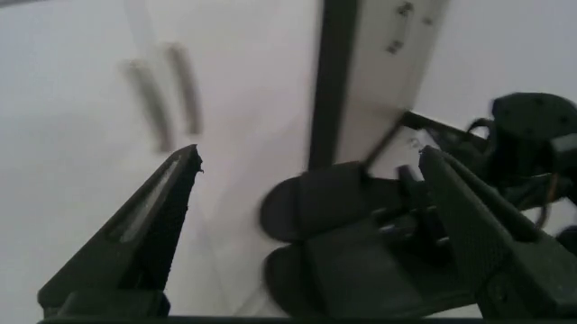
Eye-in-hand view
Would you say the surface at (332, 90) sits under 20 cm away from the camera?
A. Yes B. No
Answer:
B
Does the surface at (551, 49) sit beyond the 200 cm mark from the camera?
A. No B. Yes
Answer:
A
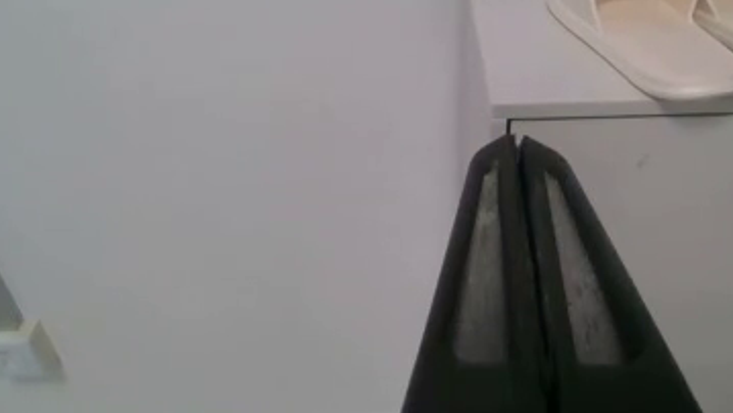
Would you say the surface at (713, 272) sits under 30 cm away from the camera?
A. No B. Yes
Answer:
A
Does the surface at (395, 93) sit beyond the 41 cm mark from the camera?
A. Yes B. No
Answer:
A
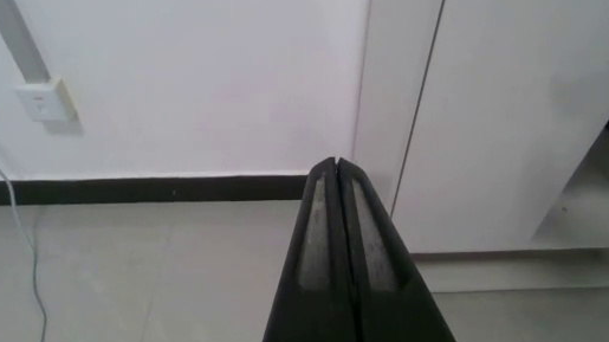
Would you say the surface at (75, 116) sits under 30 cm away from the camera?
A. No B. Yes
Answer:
A
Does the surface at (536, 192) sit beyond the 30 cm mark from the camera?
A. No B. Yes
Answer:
B
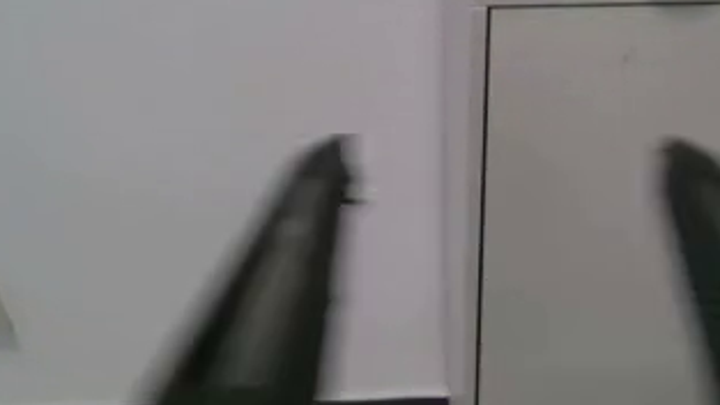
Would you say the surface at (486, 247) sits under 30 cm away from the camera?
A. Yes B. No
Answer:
B
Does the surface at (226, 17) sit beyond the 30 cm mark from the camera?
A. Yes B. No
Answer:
A
